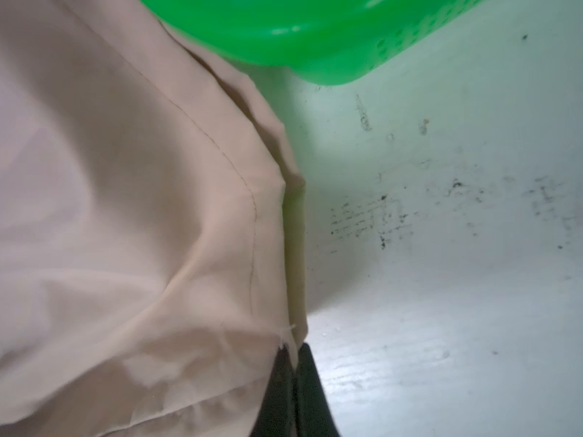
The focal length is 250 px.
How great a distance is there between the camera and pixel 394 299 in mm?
136

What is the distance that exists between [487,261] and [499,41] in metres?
0.107

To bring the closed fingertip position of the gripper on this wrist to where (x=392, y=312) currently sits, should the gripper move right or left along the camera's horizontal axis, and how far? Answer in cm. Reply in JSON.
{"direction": "right", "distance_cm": 5.6}

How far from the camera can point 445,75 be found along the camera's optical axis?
0.130 metres

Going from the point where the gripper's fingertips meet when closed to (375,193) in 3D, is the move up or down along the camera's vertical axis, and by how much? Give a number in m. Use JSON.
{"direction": "up", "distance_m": 0.062}

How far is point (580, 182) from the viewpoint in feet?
0.381

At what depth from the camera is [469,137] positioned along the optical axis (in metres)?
0.127

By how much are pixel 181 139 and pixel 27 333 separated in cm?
15.3

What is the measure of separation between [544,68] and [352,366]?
17.6 centimetres

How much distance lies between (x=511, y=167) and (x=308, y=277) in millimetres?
119

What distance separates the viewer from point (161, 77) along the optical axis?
13.2 centimetres

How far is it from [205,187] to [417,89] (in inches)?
5.09

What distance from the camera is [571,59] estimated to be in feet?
0.385

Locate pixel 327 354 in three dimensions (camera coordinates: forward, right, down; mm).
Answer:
(144, 21, 74)

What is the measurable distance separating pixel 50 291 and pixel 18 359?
0.161 ft

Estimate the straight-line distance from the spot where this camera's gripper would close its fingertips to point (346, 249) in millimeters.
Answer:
65

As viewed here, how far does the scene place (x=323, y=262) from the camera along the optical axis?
0.145m

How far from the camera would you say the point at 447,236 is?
0.129m

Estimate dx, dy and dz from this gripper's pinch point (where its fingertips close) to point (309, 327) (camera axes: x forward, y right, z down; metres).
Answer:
(0.051, 0.011, 0.011)

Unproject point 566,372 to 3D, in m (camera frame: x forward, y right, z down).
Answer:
(0.117, 0.132, 0.070)

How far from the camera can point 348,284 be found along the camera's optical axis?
141 millimetres

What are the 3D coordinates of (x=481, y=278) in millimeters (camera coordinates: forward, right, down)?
(126, 98, 29)
